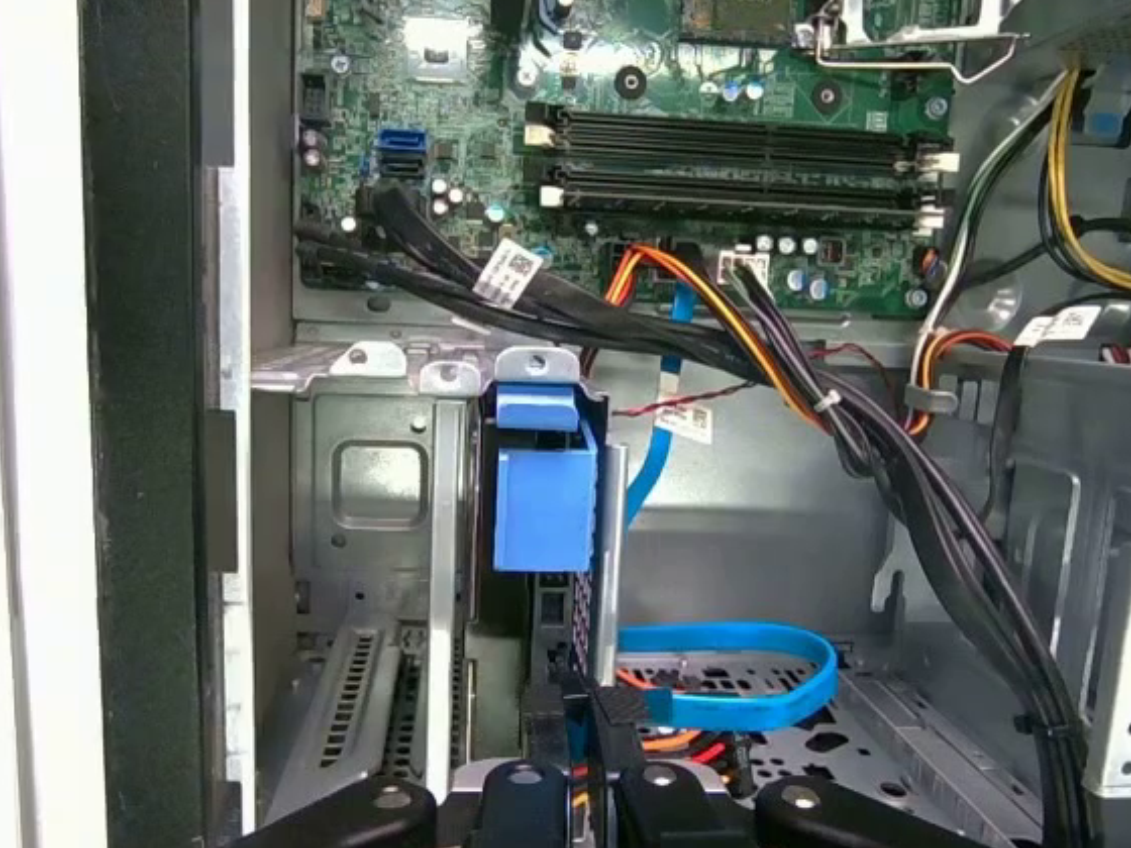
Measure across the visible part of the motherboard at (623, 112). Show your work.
Real size ≈ 24.4 cm
Endpoints: (298, 103), (948, 121)
Apparent size = √((948 - 298)² + (121 - 103)²) = 650 px
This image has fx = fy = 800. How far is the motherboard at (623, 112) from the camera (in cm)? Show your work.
Distance = focal length × real size / apparent size = 800 × 24.4 / 650 = 30.0 cm
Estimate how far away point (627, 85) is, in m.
0.294
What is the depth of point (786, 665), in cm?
33.9
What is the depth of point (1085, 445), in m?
0.237
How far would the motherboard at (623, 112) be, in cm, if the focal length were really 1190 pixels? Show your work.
Distance = focal length × real size / apparent size = 1190 × 24.4 / 650 = 44.7 cm
